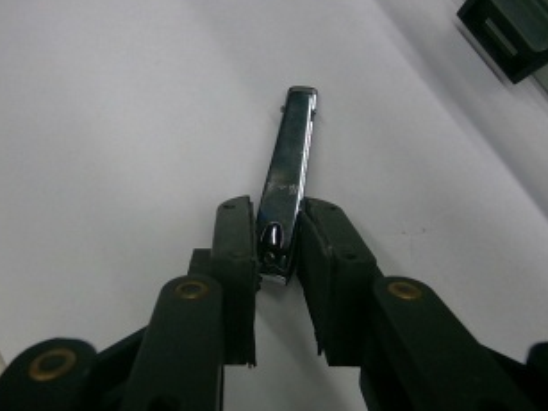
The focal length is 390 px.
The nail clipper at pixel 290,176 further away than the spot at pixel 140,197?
no

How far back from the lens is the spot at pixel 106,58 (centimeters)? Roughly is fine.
12 centimeters

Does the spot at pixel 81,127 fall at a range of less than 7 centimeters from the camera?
no

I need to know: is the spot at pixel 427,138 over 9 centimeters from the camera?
yes

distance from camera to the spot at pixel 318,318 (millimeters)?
77 millimeters

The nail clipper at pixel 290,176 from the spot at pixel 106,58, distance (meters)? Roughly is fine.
0.07 meters

